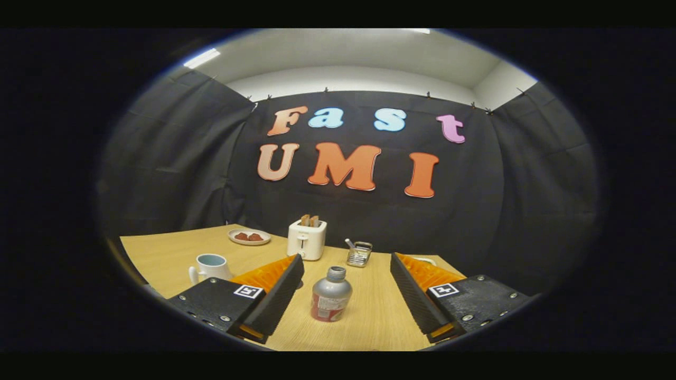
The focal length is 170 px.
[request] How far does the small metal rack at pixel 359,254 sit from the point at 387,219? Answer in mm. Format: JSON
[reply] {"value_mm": 372}
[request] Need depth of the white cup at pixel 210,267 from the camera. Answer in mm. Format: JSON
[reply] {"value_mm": 270}
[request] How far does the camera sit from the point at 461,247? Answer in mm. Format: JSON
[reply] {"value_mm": 846}
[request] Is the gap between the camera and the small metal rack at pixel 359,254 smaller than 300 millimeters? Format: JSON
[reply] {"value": false}
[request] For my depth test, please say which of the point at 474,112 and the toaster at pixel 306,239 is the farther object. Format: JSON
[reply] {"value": "point at 474,112"}
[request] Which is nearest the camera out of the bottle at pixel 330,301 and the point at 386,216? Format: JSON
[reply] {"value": "bottle at pixel 330,301"}
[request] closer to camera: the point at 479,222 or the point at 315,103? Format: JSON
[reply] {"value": "point at 479,222"}
